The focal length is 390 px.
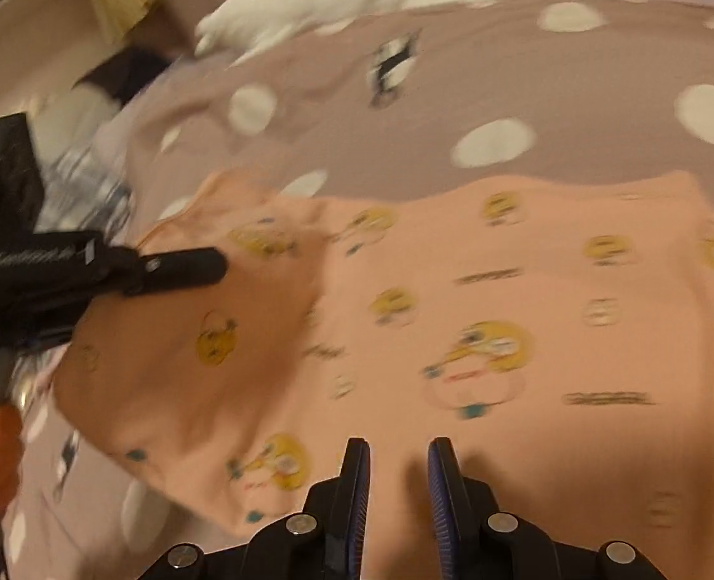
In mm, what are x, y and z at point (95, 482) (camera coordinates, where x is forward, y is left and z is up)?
(258, 237, -155)

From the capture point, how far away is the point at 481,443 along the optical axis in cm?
12.9

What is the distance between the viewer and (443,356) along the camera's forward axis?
0.16 meters

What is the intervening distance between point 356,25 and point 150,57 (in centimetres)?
120.6

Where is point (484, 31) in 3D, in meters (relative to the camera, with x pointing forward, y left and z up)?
(0.336, -0.124, 0.282)

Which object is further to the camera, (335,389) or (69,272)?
(335,389)

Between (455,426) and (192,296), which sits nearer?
(455,426)

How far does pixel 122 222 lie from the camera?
0.82m

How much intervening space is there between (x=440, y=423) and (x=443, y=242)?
0.356ft

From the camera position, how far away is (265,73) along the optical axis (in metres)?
0.47

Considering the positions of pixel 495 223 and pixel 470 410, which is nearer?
pixel 470 410

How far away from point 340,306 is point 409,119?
0.24m

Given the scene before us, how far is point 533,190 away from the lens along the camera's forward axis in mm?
204

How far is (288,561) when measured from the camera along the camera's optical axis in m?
0.06

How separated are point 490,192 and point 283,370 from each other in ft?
0.52

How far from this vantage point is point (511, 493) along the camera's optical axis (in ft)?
0.37

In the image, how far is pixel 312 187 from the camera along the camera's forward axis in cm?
39.2
